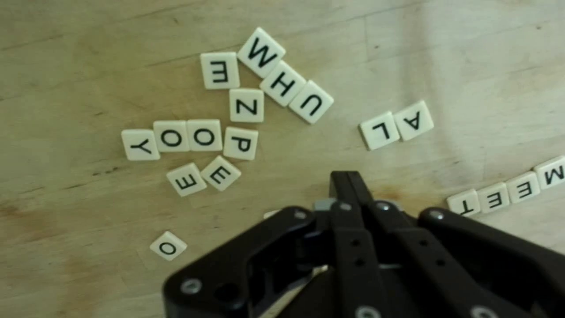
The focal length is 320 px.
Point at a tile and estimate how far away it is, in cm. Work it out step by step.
Location: (261, 52)
Edge pixels: (246, 41), (275, 65)
Size in the image = sqrt((275 - 246)**2 + (65 - 41)**2) = 38 px
Physical size ~ 1.9 cm
Distance = focal length * physical size / size in the image = 320 * 1.9 / 38 = 16.0 cm
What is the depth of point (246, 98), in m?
0.176
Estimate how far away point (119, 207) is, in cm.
21.2
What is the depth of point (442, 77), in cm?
17.9
